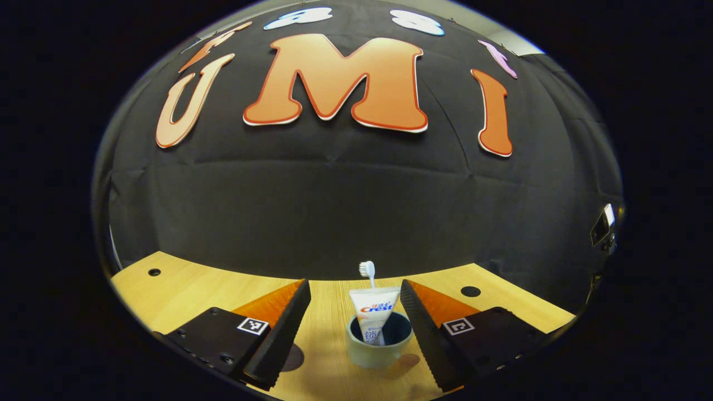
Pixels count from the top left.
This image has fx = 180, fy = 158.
1. How far is the spot at pixel (318, 166) from where the picture was taken (mm)? Say it as you would aloud.
Three hundred fourteen millimetres.
2. In terms of distance to the camera, which is greater: the spot at pixel (289, 329) or the spot at pixel (483, 198)?
The spot at pixel (483, 198).
3. Please report the distance between the lens and the spot at pixel (277, 327). Use mm. Say it as you would aloud.
Sixty-six millimetres.
4. Which of the two, the spot at pixel (294, 194) or the spot at pixel (478, 208), is further from the camera?
The spot at pixel (478, 208).
5. What's the straight distance from the spot at pixel (277, 327) over to the spot at pixel (318, 166) (mm)? Say it as you would aloud.
Two hundred ninety-one millimetres.
6. What is the true 3D distance from the spot at pixel (294, 194) to the spot at pixel (483, 198) (mm)? Say it as you would aloud.
Four hundred forty-seven millimetres.
